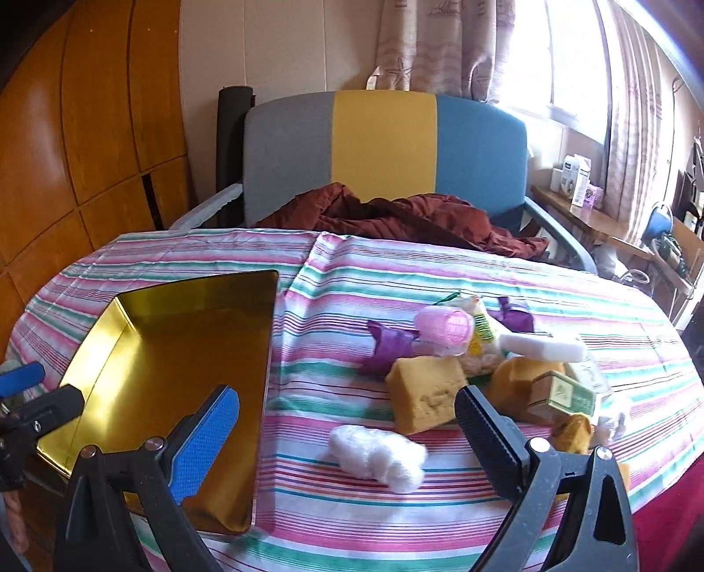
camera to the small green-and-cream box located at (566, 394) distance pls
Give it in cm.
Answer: 15.2 cm
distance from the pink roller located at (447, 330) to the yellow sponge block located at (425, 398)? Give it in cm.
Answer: 6.8 cm
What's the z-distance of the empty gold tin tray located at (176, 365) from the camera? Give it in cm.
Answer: 27.0 cm
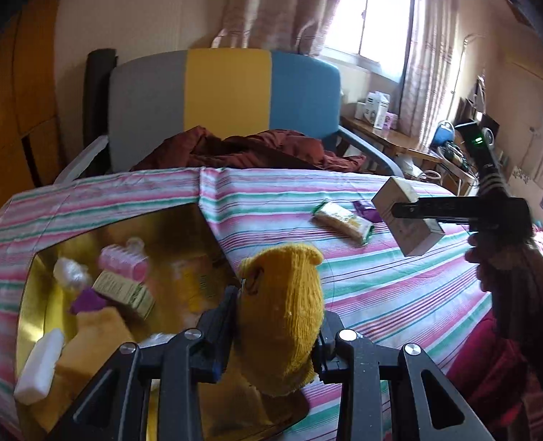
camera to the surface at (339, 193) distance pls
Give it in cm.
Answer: 47.5 cm
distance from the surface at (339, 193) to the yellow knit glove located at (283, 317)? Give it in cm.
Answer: 43.8 cm
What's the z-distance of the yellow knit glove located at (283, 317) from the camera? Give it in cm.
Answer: 7.3 cm
